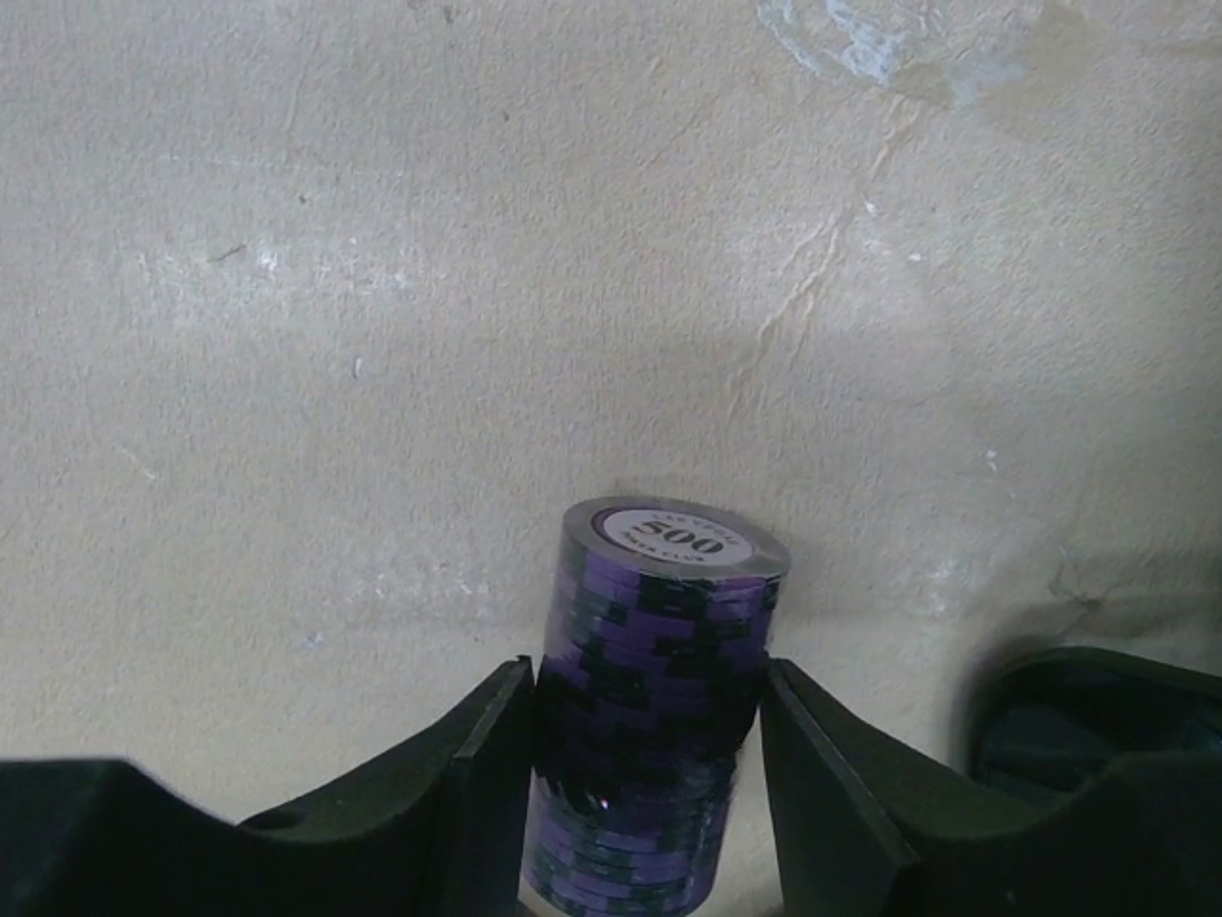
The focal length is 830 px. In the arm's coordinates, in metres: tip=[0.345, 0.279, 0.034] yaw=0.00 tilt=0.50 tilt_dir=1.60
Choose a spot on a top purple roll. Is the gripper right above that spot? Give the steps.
Top purple roll: at (644, 535)
Spot straight below the gripper: (648, 673)
Gap right in the picture: about -0.001 m
Gap up in the picture: about 0.026 m
Picture right, in the arm's axes = (cos(yaw), sin(yaw)) = (cos(0.00), sin(0.00)) = (1.000, 0.000)
Picture up, in the arm's axes = (-sin(yaw), cos(yaw)) = (0.000, 1.000)
Move = gap right * picture right + gap up * picture up = -0.001 * (1.000, 0.000) + 0.026 * (0.000, 1.000) = (-0.001, 0.026) m
Goal = tip + move = (0.345, 0.279) + (-0.001, 0.026) = (0.344, 0.305) m
Length of the move = sqrt((-0.001)^2 + 0.026^2) = 0.026 m
Lined up (within 0.02 m)? 0.026 >= 0.02, so no
